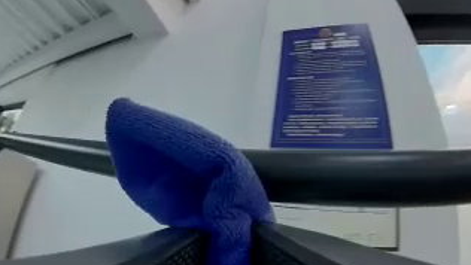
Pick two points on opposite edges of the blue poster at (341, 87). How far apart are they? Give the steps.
True size ≈ 28.6 cm
Edges: (277, 87), (382, 87)
Size in pixels = 382 - 277 = 105 px
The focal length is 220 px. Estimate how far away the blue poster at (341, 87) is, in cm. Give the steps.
Distance = focal length · true size / size in pixels = 220 · 28.6 / 105 = 59.9 cm
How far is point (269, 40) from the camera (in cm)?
77.0
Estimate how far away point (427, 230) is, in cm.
33.6
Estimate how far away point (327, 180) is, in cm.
9.7
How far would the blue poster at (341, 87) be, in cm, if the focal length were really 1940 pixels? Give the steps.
Distance = focal length · true size / size in pixels = 1940 · 28.6 / 105 = 528.4 cm
